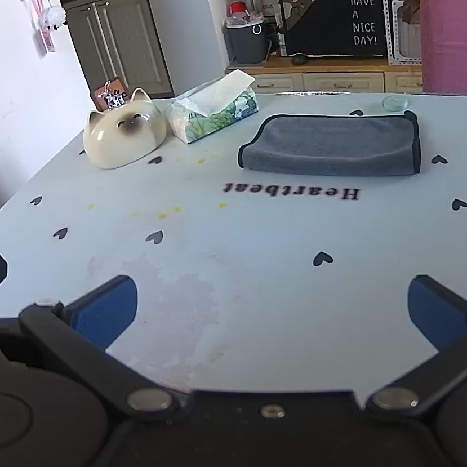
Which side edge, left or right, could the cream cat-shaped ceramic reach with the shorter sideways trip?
Left

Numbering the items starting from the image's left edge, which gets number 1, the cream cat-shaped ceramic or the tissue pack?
The cream cat-shaped ceramic

